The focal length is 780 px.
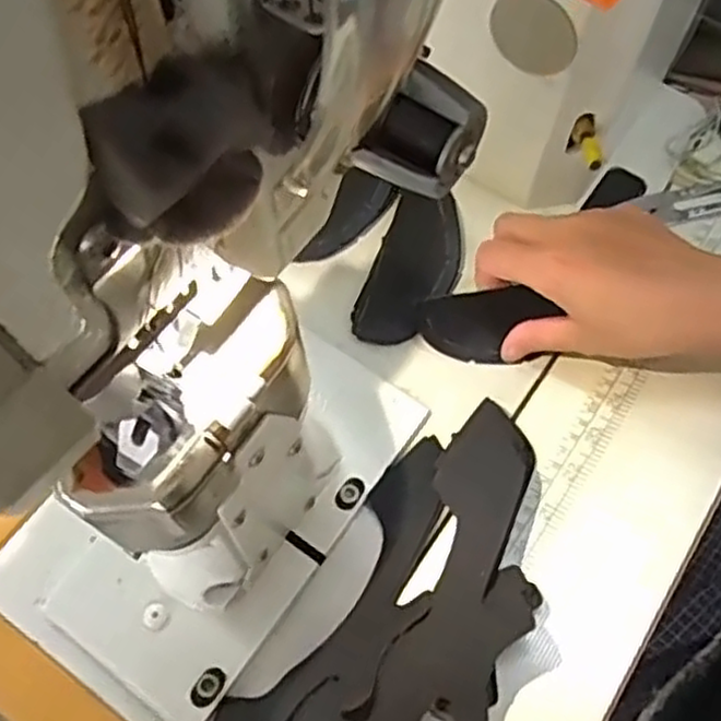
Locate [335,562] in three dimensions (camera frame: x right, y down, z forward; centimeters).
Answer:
(-1.2, 10.2, 40.3)

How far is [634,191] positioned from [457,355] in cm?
17.6

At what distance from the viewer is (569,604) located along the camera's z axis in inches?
15.20

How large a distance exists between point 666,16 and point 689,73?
0.054 metres

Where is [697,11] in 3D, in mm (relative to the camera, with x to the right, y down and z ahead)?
(240, -248, 538)

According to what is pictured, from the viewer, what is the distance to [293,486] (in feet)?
1.346

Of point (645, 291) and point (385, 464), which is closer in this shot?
point (645, 291)

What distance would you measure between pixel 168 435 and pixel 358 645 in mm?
165

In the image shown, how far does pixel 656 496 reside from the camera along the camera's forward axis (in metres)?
0.402

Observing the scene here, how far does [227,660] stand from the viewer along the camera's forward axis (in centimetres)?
38.3

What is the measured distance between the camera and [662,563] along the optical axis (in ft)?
1.266

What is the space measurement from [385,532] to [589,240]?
184mm

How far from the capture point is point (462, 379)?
44.7 centimetres

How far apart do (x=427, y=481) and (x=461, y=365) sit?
0.073 metres

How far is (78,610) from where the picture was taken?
39.6 cm

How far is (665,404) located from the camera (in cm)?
42.8

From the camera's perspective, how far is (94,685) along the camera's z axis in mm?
386

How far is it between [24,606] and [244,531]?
0.378 feet

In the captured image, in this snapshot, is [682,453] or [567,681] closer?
[567,681]

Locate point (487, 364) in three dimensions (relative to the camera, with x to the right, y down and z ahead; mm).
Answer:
(74, 2, 452)
